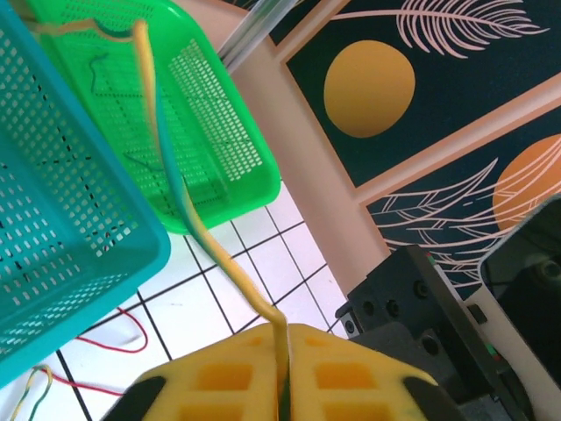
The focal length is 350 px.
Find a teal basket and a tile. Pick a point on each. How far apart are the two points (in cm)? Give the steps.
Teal basket: at (82, 237), depth ≈ 38.8 cm
Tile: at (272, 258), depth ≈ 61.6 cm
Gap in the image plane ≈ 21.6 cm
Depth gap = 61.6 - 38.8 = 22.8 cm
Total distance = √(gap in the image plane² + depth gap²) = √(21.6² + 22.8²) = 31.4 cm
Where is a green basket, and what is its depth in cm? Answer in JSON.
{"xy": [229, 168], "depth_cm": 59.6}
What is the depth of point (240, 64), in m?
0.806
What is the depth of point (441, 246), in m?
0.649
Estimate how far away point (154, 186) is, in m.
0.498
